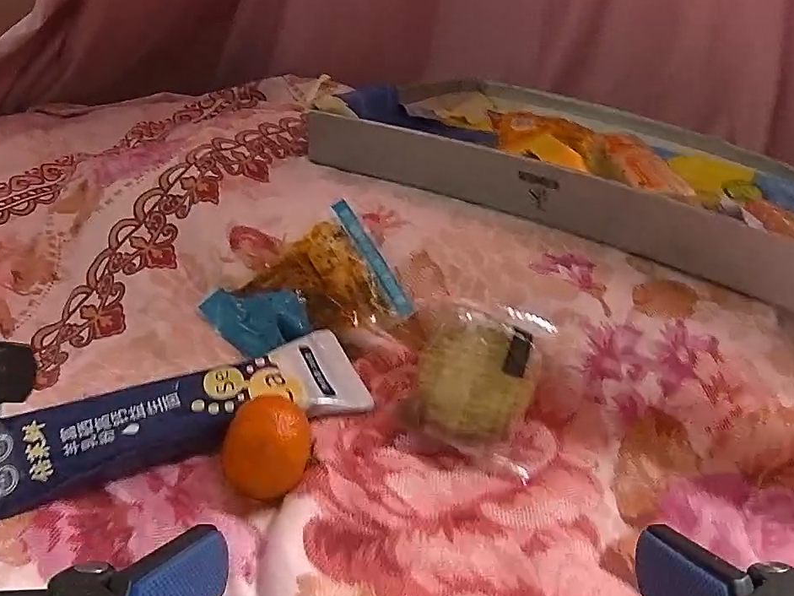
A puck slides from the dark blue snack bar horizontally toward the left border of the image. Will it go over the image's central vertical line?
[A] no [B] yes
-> [A] no
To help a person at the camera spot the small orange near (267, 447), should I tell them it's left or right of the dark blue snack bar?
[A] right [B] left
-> [A] right
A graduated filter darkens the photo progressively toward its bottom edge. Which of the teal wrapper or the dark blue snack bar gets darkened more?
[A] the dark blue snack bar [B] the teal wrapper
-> [A] the dark blue snack bar
